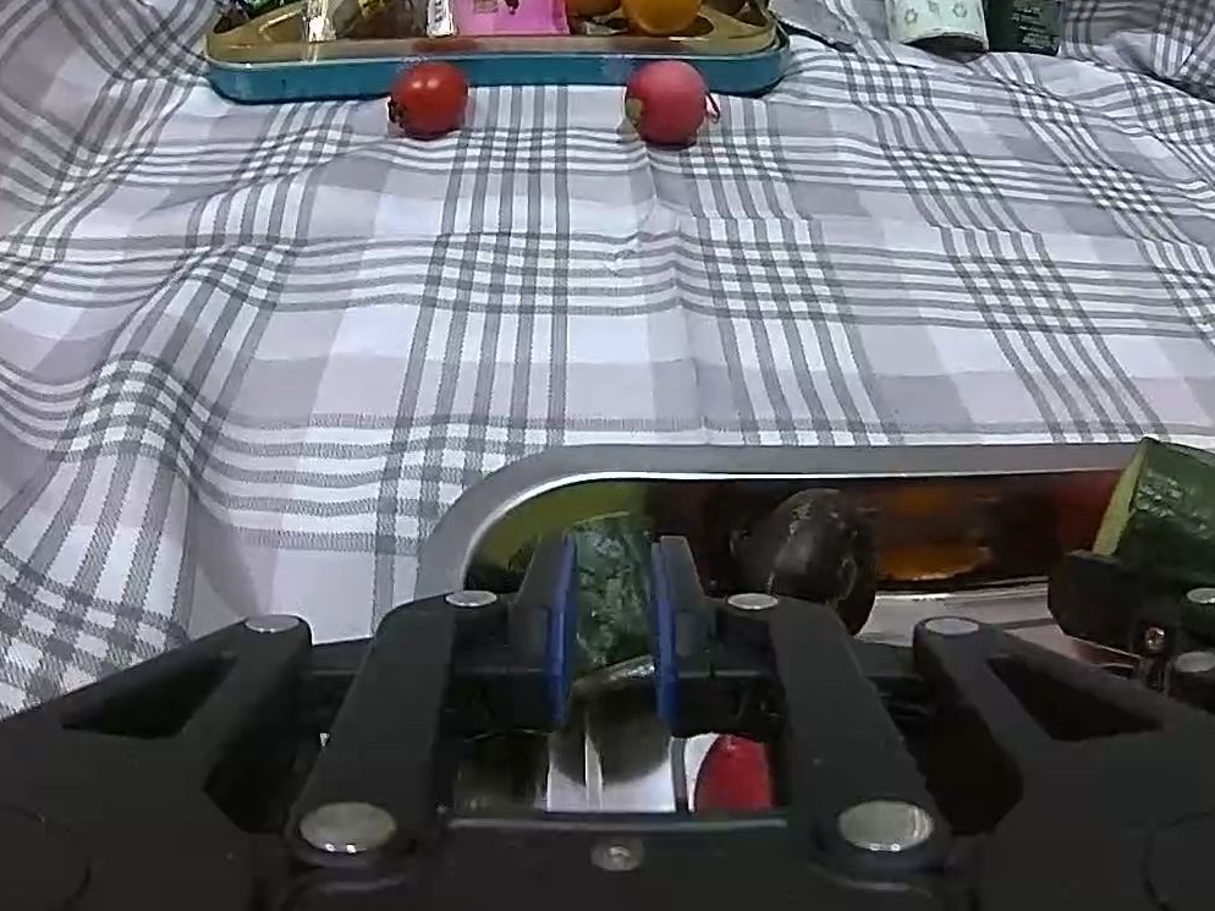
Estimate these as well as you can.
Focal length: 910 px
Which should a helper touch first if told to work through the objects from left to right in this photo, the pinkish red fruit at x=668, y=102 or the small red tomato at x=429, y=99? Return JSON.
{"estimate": "the small red tomato"}
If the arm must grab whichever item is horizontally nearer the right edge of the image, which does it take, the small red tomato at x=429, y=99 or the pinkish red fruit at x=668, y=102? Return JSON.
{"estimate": "the pinkish red fruit"}
